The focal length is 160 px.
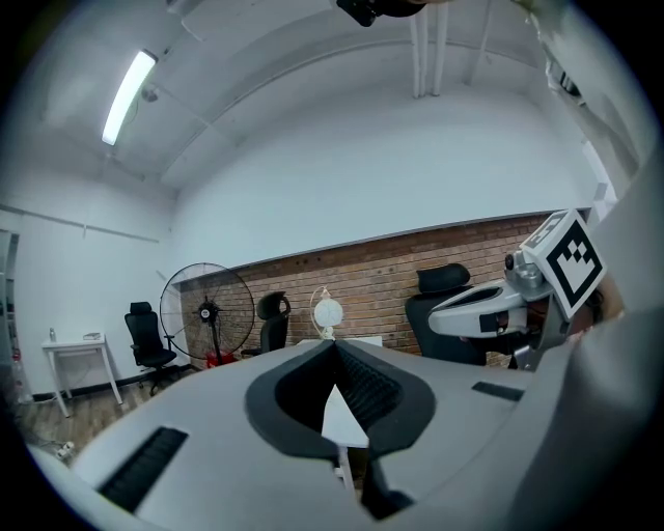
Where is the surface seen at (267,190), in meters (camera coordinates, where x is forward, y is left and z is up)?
(1.301, 0.644, 0.688)

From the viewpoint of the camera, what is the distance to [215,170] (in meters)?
1.619

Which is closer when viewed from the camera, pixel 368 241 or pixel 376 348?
pixel 376 348

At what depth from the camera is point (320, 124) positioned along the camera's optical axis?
121.3cm

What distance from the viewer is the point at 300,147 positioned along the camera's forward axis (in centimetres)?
124.6

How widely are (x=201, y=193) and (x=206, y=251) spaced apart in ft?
3.043

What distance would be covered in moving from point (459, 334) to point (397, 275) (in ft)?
3.343

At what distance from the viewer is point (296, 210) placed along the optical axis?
3.913ft

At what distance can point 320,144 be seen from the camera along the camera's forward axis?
1.191 meters

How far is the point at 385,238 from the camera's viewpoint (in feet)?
3.437

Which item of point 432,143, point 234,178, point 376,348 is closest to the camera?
point 376,348

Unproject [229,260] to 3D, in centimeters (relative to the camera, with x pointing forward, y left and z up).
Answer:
(137.0, 105.6, 3.3)

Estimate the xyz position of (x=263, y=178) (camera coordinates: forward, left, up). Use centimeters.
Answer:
(133.2, 71.8, 83.5)

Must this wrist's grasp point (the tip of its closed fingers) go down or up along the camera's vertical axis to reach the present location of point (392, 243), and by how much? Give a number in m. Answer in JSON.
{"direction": "up", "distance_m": 0.210}

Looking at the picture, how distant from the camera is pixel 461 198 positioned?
2.878 feet

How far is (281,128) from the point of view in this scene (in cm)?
134.8

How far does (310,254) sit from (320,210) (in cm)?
37.1

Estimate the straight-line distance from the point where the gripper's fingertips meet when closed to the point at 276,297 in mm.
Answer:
952

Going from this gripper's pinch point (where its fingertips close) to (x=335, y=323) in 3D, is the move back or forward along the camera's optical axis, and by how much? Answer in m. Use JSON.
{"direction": "forward", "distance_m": 0.562}

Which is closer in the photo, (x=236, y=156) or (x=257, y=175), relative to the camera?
(x=257, y=175)

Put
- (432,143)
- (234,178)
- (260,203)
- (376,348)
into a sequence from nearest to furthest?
(376,348)
(432,143)
(260,203)
(234,178)

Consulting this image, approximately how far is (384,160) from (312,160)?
600 millimetres

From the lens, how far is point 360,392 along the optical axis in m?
0.073

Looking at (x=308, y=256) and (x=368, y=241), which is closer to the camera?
(x=368, y=241)

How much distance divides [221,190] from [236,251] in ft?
2.883

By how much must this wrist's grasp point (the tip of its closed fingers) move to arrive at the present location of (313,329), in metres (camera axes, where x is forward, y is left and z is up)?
(1.104, 0.194, -0.481)

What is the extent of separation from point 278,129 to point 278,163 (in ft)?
1.804
